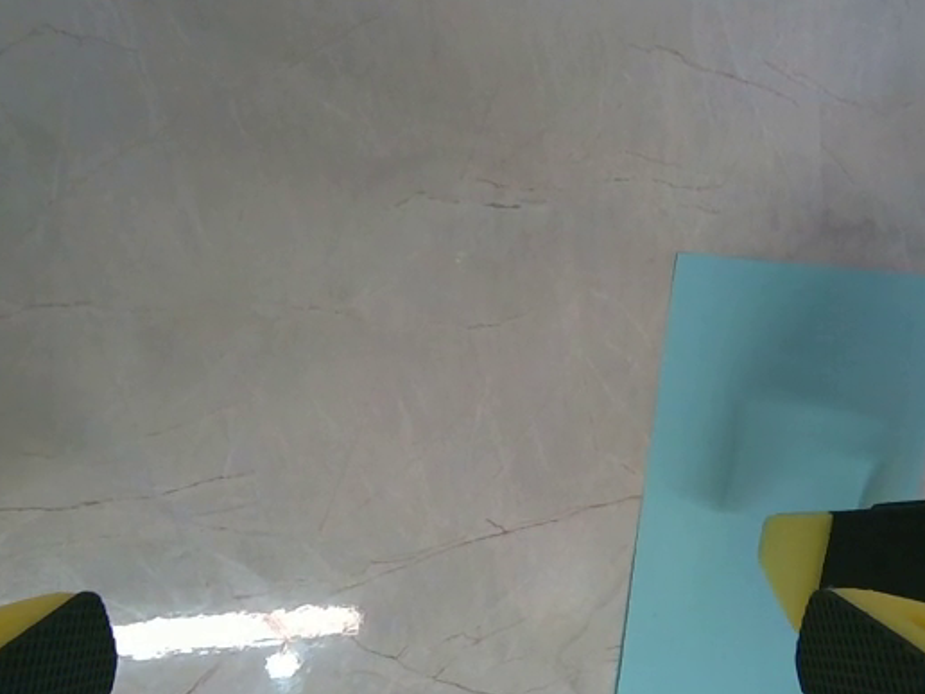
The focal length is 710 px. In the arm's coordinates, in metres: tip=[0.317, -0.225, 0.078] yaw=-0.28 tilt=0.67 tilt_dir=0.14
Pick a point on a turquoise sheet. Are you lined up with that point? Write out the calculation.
Turquoise sheet: at (802, 370)
Where the gripper would land if lowered vertically: (275, 493)
Error right in the picture ≈ 0.188 m
Error up in the picture ≈ 0.002 m
Picture right, in the arm's axes = (cos(yaw), sin(yaw)) = (cos(-0.28), sin(-0.28)) = (0.961, -0.276)
Picture up, in the arm's axes = (-sin(yaw), cos(yaw)) = (0.276, 0.961)
Move = error right × picture right + error up × picture up = 0.188 × (0.961, -0.276) + 0.002 × (0.276, 0.961) = (0.181, -0.050) m
New position = tip + move = (0.317, -0.225) + (0.181, -0.050) = (0.498, -0.275) m
Distance to move = √(0.181² + (-0.050)²) = 0.188 m
Lined up (within 0.02 m)? 0.188 ≥ 0.02, so no
